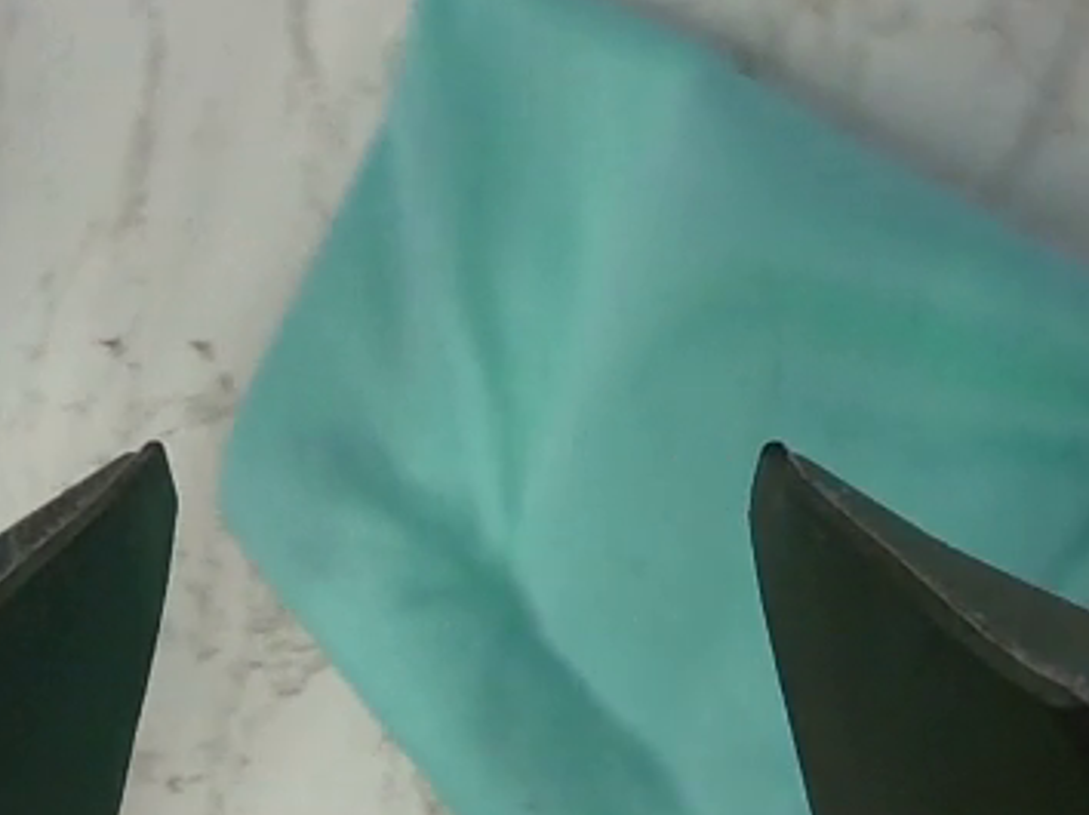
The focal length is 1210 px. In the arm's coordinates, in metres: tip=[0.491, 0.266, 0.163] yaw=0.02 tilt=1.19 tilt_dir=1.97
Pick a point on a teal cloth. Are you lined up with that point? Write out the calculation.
Teal cloth: pixel (607, 269)
Where the gripper would land if lowered vertically: (927, 501)
Error right in the image ≈ -0.059 m
Error up in the image ≈ 0.054 m
Image right, in the arm's axes = (cos(yaw), sin(yaw)) = (cos(0.02), sin(0.02)) = (1.000, 0.020)
Image up, in the arm's axes = (-sin(yaw), cos(yaw)) = (-0.020, 1.000)
Move = error right × image right + error up × image up = -0.059 × (1.000, 0.020) + 0.054 × (-0.020, 1.000) = (-0.060, 0.053) m
Target = tip + move = (0.491, 0.266) + (-0.060, 0.053) = (0.431, 0.319) m
Distance to move = √((-0.060)² + 0.053²) = 0.080 m
Lined up (within 0.02 m)? 0.080 ≥ 0.02, so no
